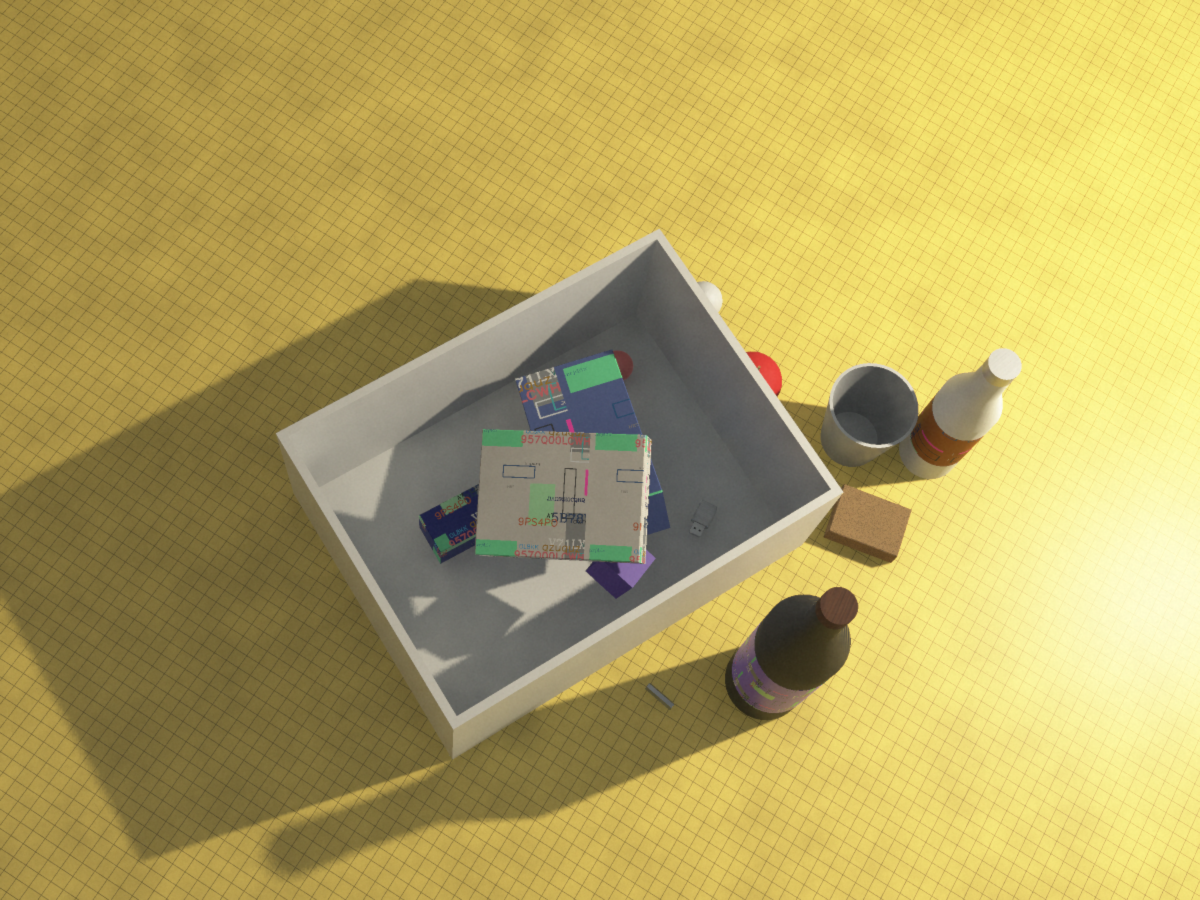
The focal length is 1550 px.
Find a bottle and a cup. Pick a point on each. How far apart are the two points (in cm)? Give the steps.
Bottle: pixel (959, 416), depth ≈ 142.6 cm
Cup: pixel (867, 414), depth ≈ 157.1 cm
Gap across the image ≈ 6.0 cm
Depth gap = 157.1 − 142.6 = 14.5 cm
Total distance = √(gap across the image² + depth gap²) = √(6.0² + 14.5²) = 15.7 cm
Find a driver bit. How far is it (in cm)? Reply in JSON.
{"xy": [659, 696], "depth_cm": 145.8}
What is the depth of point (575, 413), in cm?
143.7
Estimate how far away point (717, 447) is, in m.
1.55
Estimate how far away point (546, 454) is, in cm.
133.7
